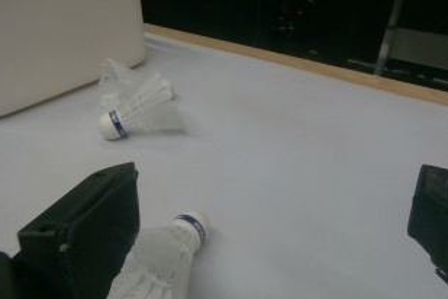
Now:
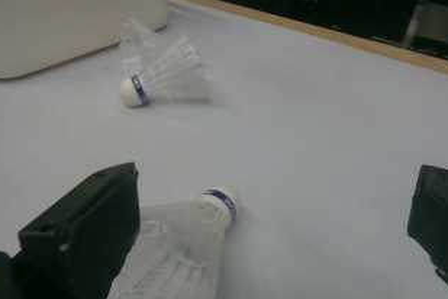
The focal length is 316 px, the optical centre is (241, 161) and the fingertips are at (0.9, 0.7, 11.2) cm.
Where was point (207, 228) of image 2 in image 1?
[178, 250]
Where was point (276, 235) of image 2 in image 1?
[244, 253]
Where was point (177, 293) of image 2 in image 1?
out of view
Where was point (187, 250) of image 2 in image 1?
[160, 272]
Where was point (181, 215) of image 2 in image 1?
[152, 238]
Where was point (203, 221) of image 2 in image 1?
[174, 244]
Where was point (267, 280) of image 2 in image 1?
[236, 296]
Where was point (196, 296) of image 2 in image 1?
out of view
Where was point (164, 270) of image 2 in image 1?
[139, 292]
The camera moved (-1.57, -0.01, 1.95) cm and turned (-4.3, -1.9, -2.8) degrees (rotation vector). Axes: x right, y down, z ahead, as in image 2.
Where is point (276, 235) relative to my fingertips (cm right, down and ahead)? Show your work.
Same point in image 1: (244, 253)
Lens distortion: small
With the camera's turn undone = (244, 253) rotated by (4.3, 1.9, 2.8) degrees = (250, 228)
Disparity in x = 250 - 276 = -26 px
Pixels from centre = 250 - 241 = 9 px
Depth = (focal length · move right - pixels from centre · move ahead) / disparity = (316 · (-1.57) - 9 · 1.95) / (-26) = (-496.12 - 17.55) / (-26) = -513.67 / (-26) = 19.8 cm
Right of the camera = (x - centre x) · depth / focal length = (276 - 241) · 19.8 / 316 = 2.2 cm
Down from the camera = (y - centre y) · depth / focal length = (235 - 161) · 19.8 / 316 = 4.6 cm
From the fingertips = (right, down, depth) - fingertips = (2.2, 4.6, 19.8) - (0.9, 0.7, 11.2) = (1.3, 3.9, 8.6) cm
Between the fingers? no
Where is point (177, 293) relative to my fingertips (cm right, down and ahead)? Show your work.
Same point in image 1: out of view, so can't triangulate
Depth ≈ 15.9 cm
Right of the camera = (x - centre x) · depth / focal length = (177 - 241) · 15.9 / 316 = -3.2 cm
Down from the camera = (y - centre y) · depth / focal length = (293 - 161) · 15.9 / 316 = 6.6 cm
From the fingertips = (right, down, depth) - fingertips = (-3.2, 6.6, 15.9) - (0.9, 0.7, 11.2) = (-4.1, 5.9, 4.7) cm
Between the fingers? no
